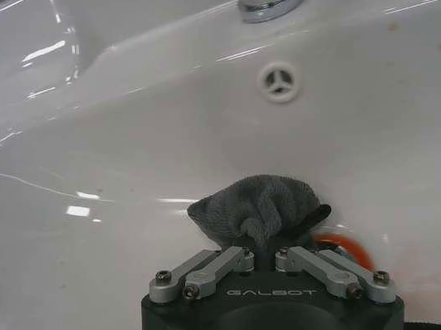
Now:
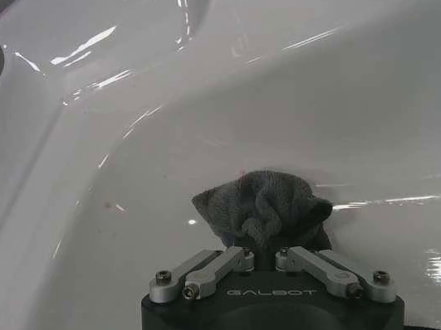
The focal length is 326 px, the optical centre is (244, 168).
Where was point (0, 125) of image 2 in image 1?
out of view
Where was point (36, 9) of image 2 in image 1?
out of view
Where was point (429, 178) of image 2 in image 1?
hidden
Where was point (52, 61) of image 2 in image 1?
out of view
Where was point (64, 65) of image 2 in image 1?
out of view
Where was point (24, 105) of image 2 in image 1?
out of view
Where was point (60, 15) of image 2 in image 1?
out of view
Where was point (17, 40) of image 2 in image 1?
out of view
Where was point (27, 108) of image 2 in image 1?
out of view
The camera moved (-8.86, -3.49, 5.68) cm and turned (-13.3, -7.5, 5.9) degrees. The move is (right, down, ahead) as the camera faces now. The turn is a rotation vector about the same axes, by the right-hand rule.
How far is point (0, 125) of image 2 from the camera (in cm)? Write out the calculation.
Same point in image 1: out of view, so can't triangulate
Estimated depth ≈ 31.4 cm
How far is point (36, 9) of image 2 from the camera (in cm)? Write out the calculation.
Same point in image 1: out of view, so can't triangulate
Estimated depth ≈ 31.3 cm
